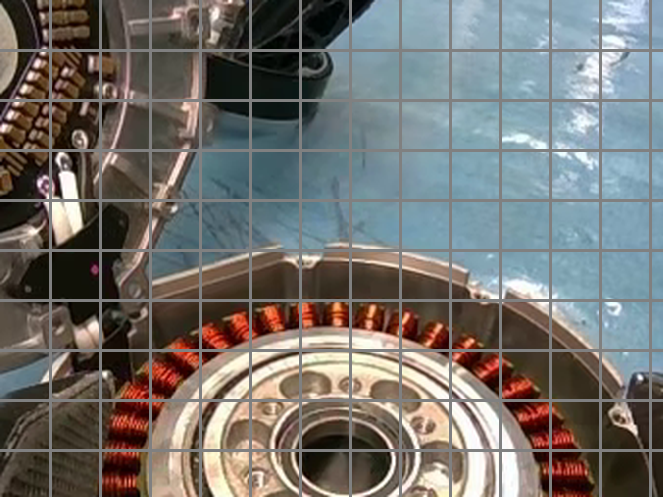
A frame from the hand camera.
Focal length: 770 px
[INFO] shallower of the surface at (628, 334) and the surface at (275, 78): The surface at (628, 334).
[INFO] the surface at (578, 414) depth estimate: 126 mm.
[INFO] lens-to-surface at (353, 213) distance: 214 mm.
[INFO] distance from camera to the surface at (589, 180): 242 mm.
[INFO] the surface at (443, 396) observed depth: 123 mm.
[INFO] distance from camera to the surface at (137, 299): 128 mm.
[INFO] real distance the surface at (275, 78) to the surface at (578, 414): 141 mm.
